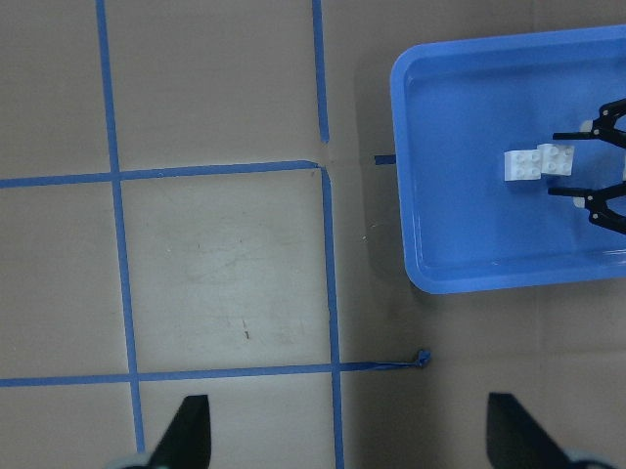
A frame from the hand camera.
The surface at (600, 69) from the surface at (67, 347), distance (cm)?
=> 69.3 centimeters
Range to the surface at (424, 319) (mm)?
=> 532 millimeters
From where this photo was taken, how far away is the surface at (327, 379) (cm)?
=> 54.0 centimeters
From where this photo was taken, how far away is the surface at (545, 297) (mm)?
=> 527 millimeters
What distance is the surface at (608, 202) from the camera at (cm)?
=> 51.0 centimeters
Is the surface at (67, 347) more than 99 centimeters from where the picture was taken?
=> no
